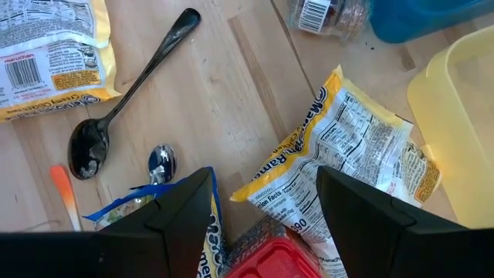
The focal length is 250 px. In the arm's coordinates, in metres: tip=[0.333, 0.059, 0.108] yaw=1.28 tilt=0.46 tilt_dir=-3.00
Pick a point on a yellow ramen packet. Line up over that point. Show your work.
Yellow ramen packet: at (355, 161)
Where the gripper would land: (282, 168)
Gap right in the picture ≈ 0.049 m
Gap up in the picture ≈ 0.006 m
Picture right, in the arm's axes = (cos(yaw), sin(yaw)) = (cos(1.28), sin(1.28)) = (0.287, 0.958)
Picture up, in the arm's axes = (-sin(yaw), cos(yaw)) = (-0.958, 0.287)
Move = gap right · picture right + gap up · picture up = 0.049 · (0.287, 0.958) + 0.006 · (-0.958, 0.287) = (0.008, 0.049) m
New position = tip + move = (0.333, 0.059) + (0.008, 0.049) = (0.341, 0.108) m
Length of the move = √(0.008² + 0.049²) = 0.050 m
Already lined up (within 0.02 m)? 0.050 ≥ 0.02, so no
